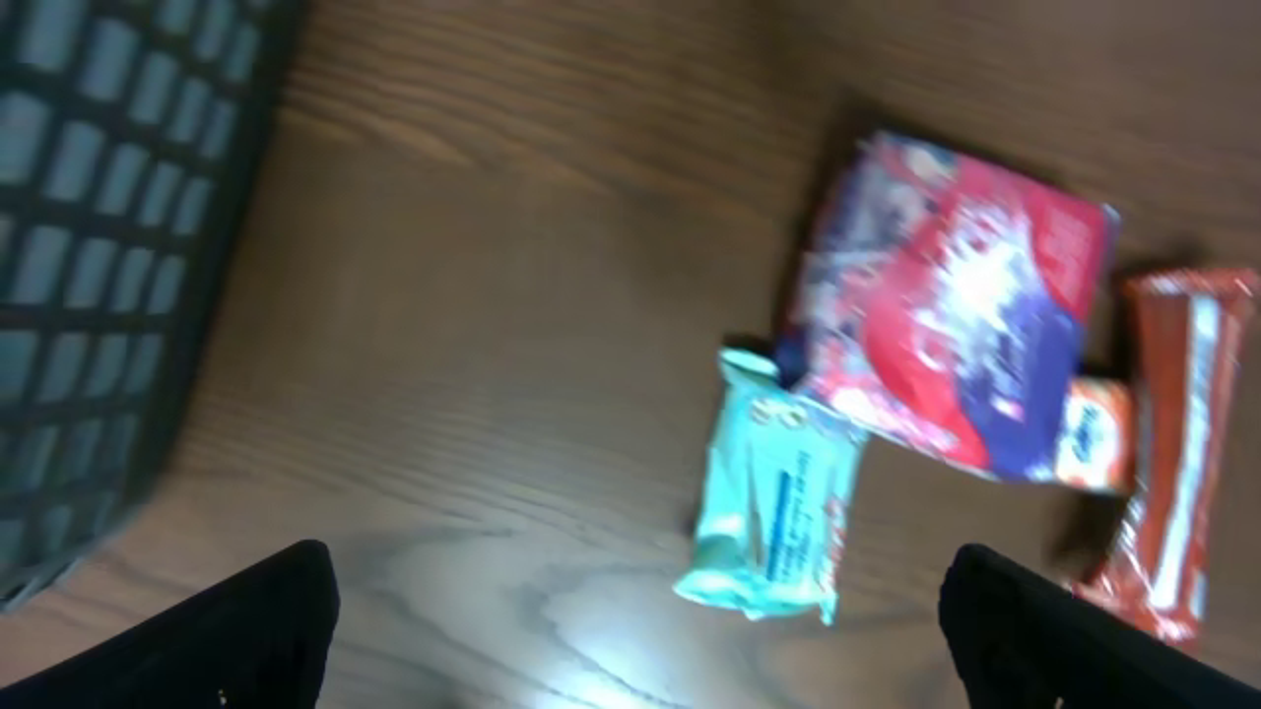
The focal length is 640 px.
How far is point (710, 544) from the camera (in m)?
0.307
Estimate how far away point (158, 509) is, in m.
0.328
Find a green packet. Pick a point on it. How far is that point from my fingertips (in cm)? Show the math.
Where the fingertips would meet: at (629, 581), depth ≈ 9.5 cm
Green packet: at (785, 446), depth ≈ 30.0 cm
Ahead = object depth - fingertip depth = 30.0 - 9.5 = 20.5 cm
Right of the fingertips ≈ 7.1 cm
Down from the fingertips ≈ 0.9 cm
Distance = √(ahead² + right² + down²) = √(20.5² + 7.1² + 0.9²) = 21.7 cm
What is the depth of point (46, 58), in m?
0.189
